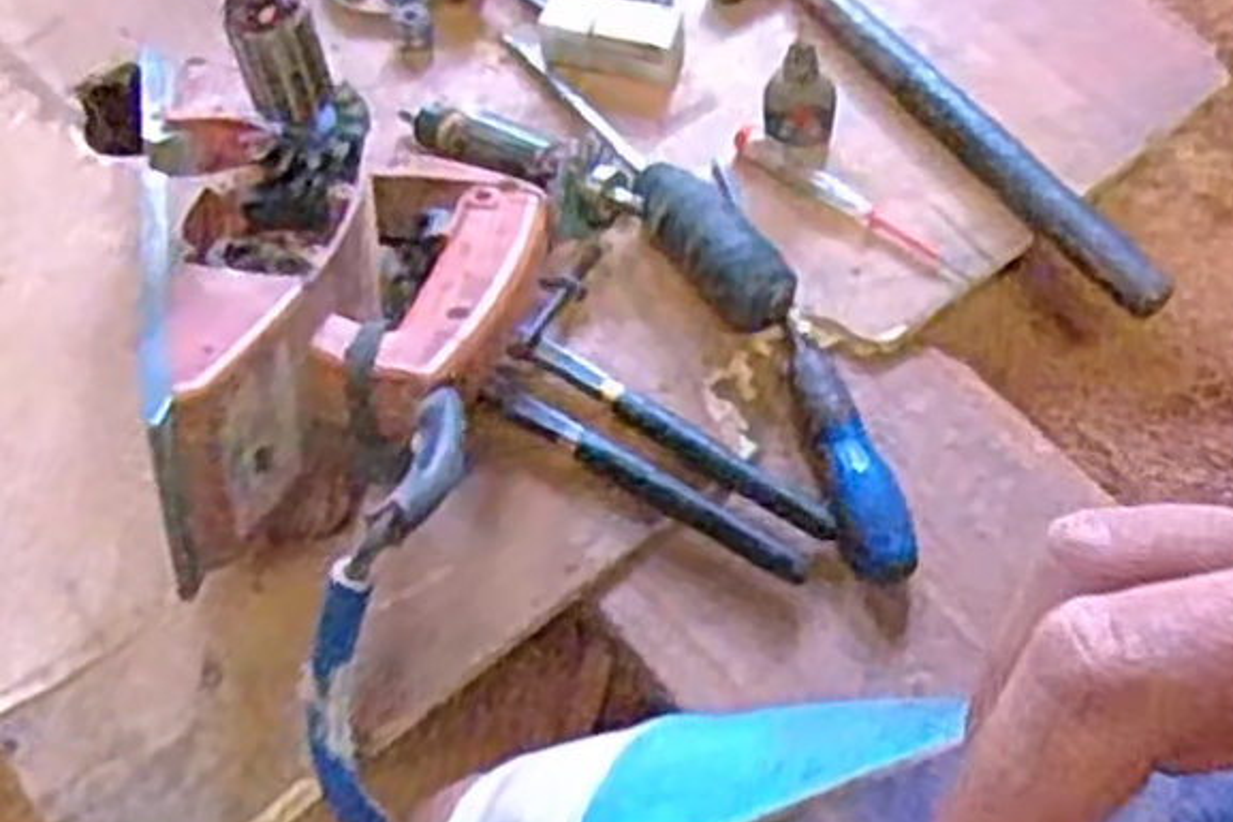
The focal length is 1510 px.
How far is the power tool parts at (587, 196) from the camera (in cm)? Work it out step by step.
Opposite edges: (434, 103), (791, 308)
Real size parallel to the image plane: about 19.3 cm
Size in pixels = sqrt((791 - 434)^2 + (308 - 103)^2) = 412 px
Depth = focal length * real size / size in pixels = 1510 * 19.3 / 412 = 70.7 cm
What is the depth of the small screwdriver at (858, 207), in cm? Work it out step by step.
Opposite edges: (734, 136), (961, 274)
Real size parallel to the image plane: about 12.7 cm
Size in pixels = sqrt((961 - 734)^2 + (274 - 136)^2) = 266 px
Depth = focal length * real size / size in pixels = 1510 * 12.7 / 266 = 72.1 cm
